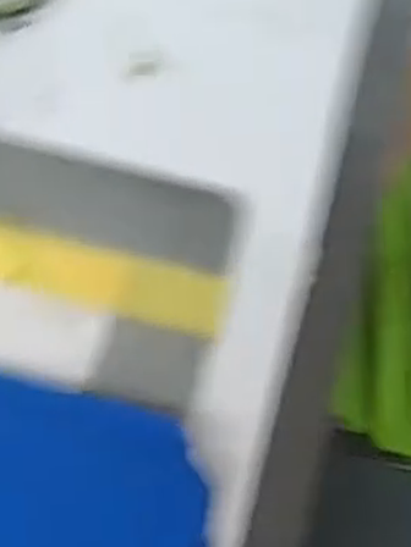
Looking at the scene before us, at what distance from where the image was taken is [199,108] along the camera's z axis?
1.310ft

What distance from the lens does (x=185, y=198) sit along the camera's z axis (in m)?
0.387

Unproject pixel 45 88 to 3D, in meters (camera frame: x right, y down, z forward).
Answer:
(-0.067, -0.077, 0.398)

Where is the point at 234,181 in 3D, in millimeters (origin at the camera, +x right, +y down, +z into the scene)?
(12, -37, 388)

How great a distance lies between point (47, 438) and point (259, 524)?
3.33 inches

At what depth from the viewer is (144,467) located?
13.41 inches

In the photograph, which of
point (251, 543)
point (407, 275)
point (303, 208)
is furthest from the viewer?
point (407, 275)

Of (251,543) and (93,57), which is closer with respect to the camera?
(251,543)

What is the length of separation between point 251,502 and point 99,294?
0.100 m

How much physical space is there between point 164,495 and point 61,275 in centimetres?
9.8

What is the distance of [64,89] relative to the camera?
1.311 ft

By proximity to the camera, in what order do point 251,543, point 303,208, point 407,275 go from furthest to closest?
point 407,275 > point 303,208 > point 251,543

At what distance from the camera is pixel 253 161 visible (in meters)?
0.390

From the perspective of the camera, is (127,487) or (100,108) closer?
(127,487)

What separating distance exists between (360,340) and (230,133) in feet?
0.869

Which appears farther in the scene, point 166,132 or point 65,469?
point 166,132

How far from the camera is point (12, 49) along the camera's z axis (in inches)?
15.82

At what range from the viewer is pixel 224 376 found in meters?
0.359

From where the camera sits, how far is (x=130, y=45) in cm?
40.7

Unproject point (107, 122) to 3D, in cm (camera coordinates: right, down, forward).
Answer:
(-4.1, -6.3, 39.7)

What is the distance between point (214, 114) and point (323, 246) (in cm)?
7.4

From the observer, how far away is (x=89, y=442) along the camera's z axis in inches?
13.52

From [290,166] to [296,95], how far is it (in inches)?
1.26
